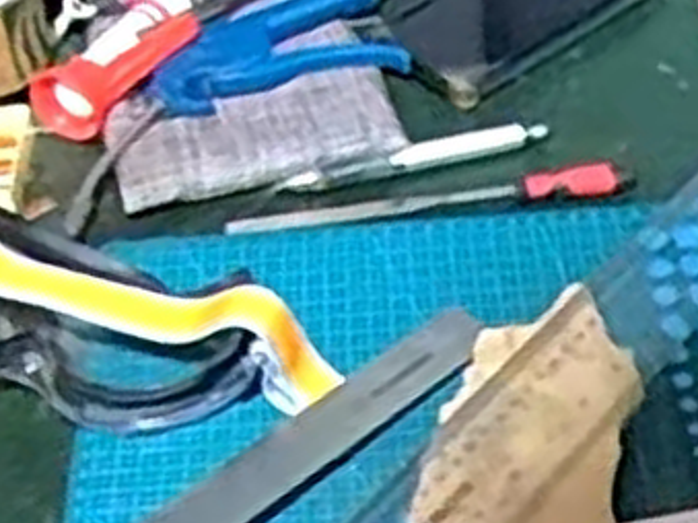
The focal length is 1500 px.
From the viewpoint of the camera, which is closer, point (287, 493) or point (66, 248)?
point (287, 493)

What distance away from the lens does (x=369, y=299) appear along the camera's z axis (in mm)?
703

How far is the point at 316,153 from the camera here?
763 millimetres

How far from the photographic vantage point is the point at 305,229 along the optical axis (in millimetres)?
737

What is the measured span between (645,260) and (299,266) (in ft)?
0.534

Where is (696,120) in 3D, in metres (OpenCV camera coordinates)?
(0.179, -0.073, 0.773)

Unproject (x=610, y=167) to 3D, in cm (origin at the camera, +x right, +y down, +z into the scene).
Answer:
(12.9, -4.6, 74.0)

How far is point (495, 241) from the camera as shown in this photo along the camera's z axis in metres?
0.720

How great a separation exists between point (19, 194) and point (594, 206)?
0.284m

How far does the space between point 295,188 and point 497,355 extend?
163 millimetres

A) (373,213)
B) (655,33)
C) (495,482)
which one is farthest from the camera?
(655,33)

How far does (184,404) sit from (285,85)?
22.6cm

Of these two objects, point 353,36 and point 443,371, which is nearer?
point 443,371

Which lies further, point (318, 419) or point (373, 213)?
point (373, 213)

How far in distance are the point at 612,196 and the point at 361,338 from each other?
0.149 meters

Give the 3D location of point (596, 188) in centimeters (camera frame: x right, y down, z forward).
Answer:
(12.1, -3.6, 73.7)

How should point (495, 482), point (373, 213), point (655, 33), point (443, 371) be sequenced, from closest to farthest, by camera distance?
1. point (495, 482)
2. point (443, 371)
3. point (373, 213)
4. point (655, 33)

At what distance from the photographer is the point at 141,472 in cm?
63.5

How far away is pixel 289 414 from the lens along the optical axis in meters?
0.644

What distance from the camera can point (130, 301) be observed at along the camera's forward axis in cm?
65.5

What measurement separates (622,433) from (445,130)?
0.220 meters

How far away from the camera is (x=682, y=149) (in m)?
0.754

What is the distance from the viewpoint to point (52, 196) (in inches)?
30.36
